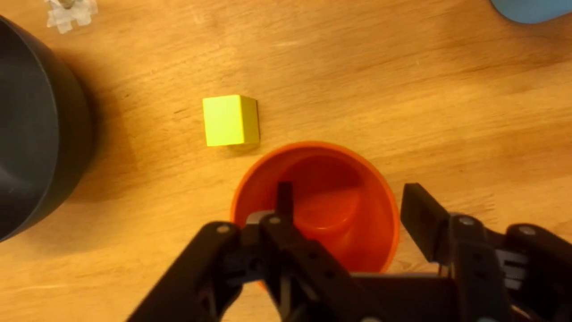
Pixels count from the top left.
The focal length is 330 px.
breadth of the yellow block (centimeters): 4.0
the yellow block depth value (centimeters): 23.1
